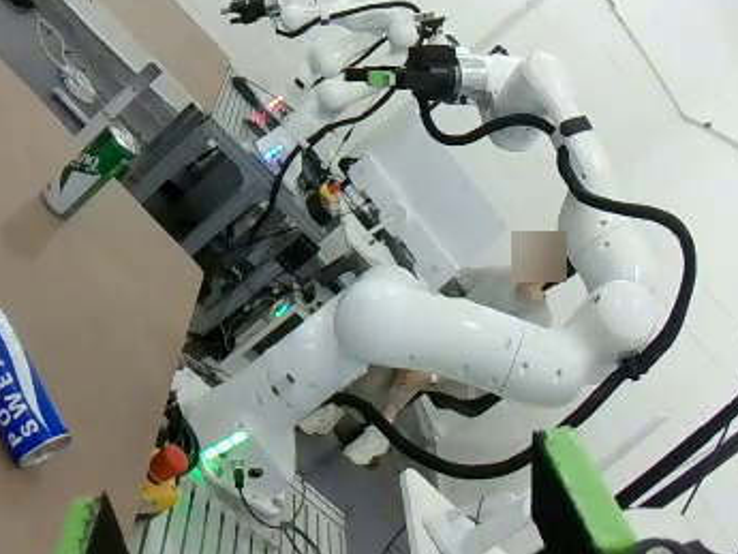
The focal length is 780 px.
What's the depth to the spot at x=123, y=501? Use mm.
685 mm.
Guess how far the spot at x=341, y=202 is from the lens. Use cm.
290.1 cm.
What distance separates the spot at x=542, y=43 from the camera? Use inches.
168.2 in.
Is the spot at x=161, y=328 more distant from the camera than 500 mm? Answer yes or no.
Yes.
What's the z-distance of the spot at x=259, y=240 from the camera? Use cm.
294.0 cm.
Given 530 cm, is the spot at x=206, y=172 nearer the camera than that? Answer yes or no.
Yes.
